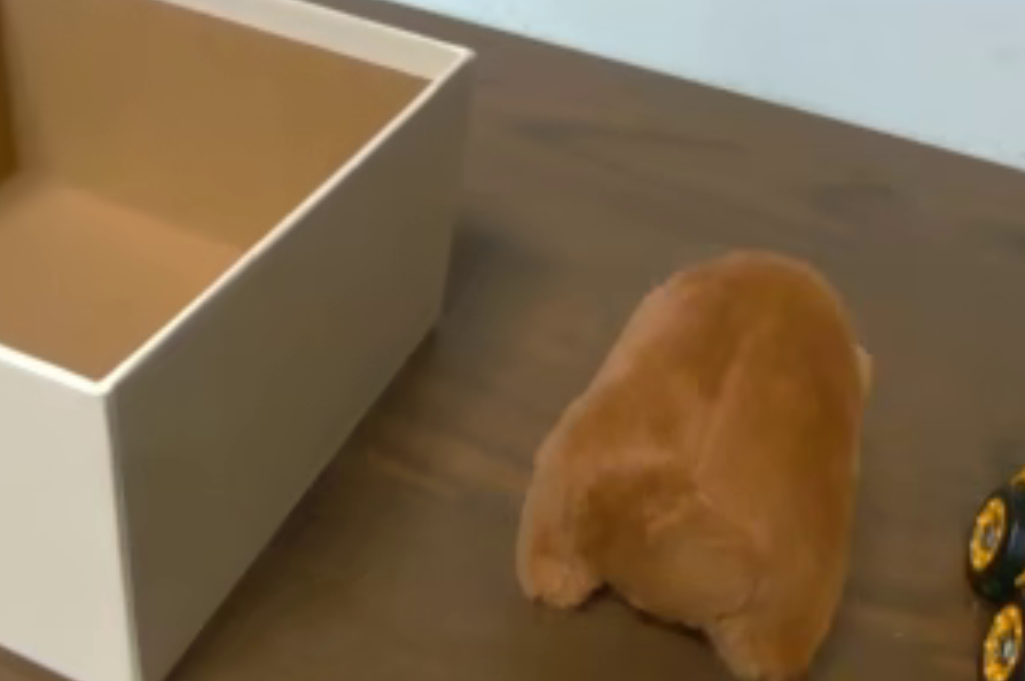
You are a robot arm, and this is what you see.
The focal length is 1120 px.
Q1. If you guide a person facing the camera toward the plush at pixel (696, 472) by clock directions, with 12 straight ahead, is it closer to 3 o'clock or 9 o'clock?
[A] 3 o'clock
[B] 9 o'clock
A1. [B] 9 o'clock

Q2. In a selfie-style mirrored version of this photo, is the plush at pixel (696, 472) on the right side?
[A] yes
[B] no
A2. [B] no

